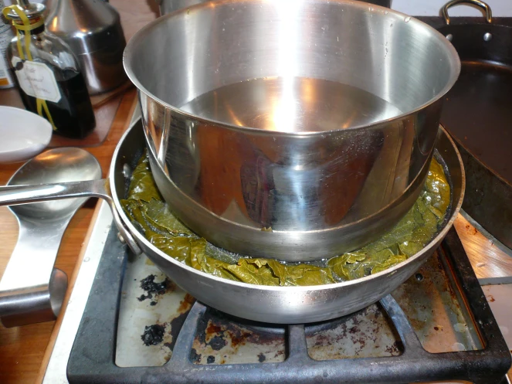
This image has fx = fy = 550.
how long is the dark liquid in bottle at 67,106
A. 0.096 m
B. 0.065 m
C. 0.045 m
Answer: A. 0.096 m
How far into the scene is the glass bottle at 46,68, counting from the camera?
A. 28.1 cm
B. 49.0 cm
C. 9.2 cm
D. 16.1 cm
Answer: B. 49.0 cm
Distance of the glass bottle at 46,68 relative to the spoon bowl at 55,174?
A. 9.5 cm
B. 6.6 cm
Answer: A. 9.5 cm
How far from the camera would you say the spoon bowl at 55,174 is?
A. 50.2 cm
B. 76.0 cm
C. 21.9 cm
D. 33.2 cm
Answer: A. 50.2 cm
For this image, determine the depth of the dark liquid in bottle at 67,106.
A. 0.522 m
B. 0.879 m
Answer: A. 0.522 m
